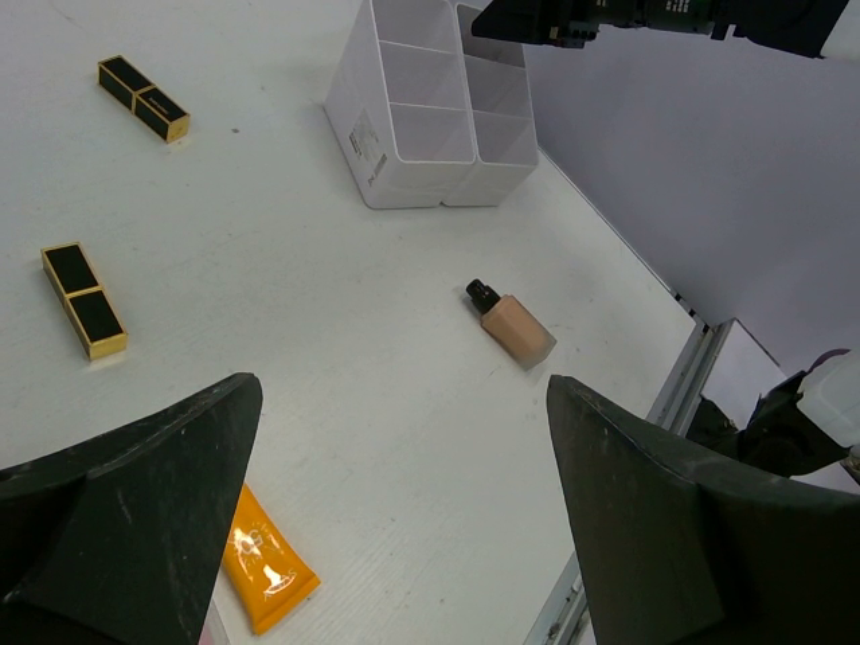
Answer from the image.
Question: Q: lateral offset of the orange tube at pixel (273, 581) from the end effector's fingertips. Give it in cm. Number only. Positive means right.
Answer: -8.2

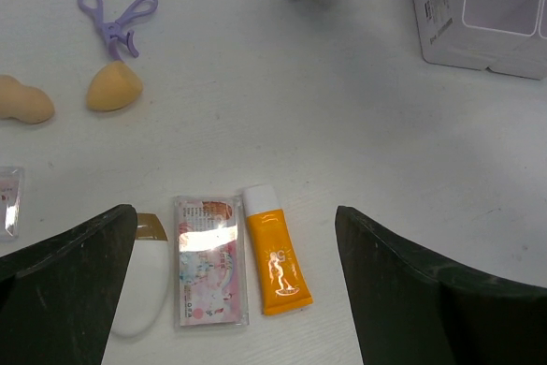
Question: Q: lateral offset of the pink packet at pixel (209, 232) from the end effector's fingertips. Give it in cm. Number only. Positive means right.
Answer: -2.9

